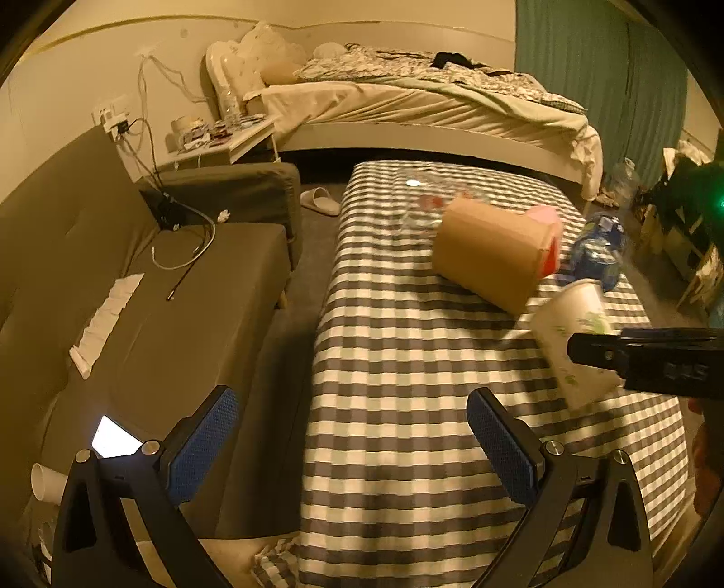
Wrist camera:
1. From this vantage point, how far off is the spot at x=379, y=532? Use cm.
Approximately 12.3 cm.
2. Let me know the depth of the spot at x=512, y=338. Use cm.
20.2 cm.
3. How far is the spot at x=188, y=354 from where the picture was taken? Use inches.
The camera is 17.6 in from the spot at x=188, y=354.
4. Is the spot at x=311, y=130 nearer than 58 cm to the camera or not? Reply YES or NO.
NO.
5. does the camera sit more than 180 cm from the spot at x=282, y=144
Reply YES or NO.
NO.
